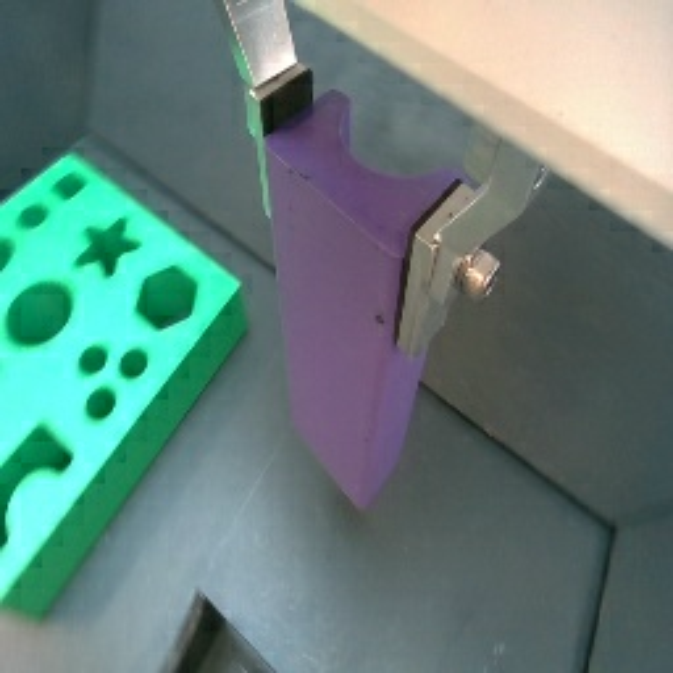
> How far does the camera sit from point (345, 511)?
32.3cm
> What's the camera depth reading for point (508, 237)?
32.5cm
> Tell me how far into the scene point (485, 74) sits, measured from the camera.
7.1cm
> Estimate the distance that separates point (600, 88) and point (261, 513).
30.5cm
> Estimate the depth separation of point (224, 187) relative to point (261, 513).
11.2cm
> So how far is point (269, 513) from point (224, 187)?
25.6cm
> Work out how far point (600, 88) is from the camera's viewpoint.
6.0cm
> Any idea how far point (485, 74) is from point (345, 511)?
28.8cm
